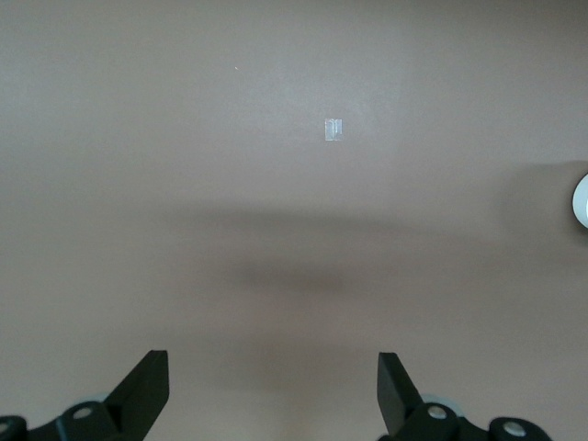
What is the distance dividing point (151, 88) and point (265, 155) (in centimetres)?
19.1

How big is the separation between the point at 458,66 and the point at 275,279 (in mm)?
411

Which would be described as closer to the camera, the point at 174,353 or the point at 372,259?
the point at 372,259

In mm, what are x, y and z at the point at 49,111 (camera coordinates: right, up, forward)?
(-367, 167, 523)

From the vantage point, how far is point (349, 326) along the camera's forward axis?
0.579m

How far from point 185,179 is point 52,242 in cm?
24.3

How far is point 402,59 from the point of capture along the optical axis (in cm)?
49.3

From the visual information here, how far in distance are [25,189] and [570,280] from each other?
865 mm

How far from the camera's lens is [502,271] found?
555 millimetres

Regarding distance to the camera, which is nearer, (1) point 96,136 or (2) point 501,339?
(1) point 96,136

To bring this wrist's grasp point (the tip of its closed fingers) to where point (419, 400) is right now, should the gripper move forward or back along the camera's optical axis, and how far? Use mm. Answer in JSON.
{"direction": "back", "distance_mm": 47}

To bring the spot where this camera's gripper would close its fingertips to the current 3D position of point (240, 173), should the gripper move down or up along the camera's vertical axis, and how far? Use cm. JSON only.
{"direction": "up", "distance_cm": 13.9}

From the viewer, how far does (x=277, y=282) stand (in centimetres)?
56.9

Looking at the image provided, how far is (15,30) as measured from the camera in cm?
50.0

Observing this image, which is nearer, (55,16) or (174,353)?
(55,16)

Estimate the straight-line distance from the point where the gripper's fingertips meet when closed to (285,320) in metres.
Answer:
0.427

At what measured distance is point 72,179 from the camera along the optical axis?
21.39 inches

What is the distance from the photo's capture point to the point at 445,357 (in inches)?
23.04

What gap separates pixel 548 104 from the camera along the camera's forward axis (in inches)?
19.67

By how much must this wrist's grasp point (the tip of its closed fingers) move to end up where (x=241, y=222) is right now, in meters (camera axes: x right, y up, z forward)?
(-0.076, 0.065, 0.386)

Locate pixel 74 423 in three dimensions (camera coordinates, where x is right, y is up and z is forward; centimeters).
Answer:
(-6.3, -5.6, 10.0)

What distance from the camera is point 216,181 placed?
1.764 feet

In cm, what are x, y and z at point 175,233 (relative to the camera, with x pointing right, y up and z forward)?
(-18.9, -1.5, 55.7)

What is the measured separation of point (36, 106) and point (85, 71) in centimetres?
9.4

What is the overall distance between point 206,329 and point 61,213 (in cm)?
29.4
